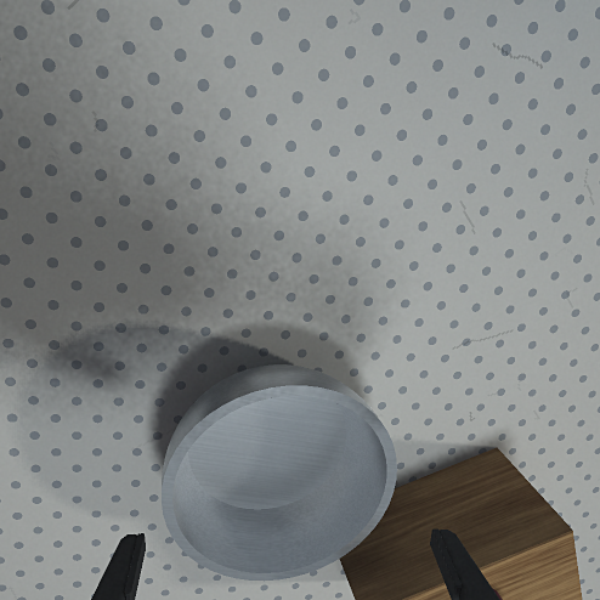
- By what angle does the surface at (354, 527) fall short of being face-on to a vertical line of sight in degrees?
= 87
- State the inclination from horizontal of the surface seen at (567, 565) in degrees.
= 0
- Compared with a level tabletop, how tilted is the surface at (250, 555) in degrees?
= 85
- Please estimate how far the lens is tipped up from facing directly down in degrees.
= 25
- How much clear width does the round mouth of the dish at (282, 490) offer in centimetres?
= 7
